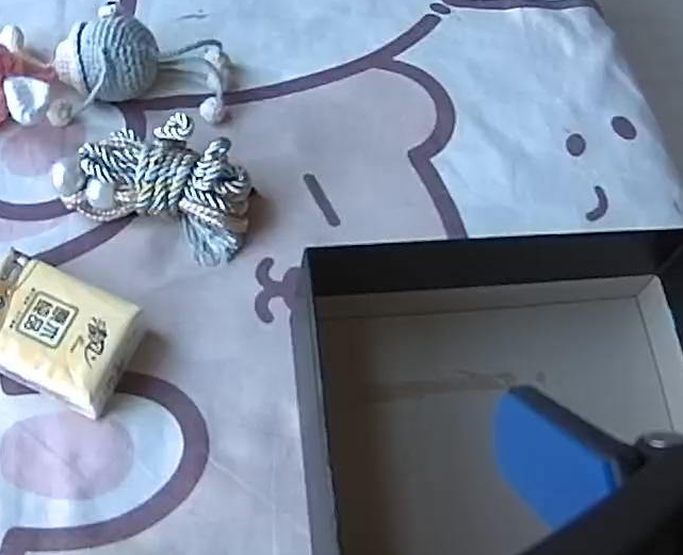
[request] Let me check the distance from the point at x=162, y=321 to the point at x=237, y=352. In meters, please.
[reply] 0.04 m.
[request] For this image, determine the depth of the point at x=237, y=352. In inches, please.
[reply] 14 in.
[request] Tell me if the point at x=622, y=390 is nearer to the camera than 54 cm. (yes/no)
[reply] Yes.
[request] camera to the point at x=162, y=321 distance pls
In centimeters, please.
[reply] 37 cm.
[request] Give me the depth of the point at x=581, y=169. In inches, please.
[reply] 18 in.
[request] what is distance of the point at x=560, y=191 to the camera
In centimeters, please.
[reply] 44 cm.
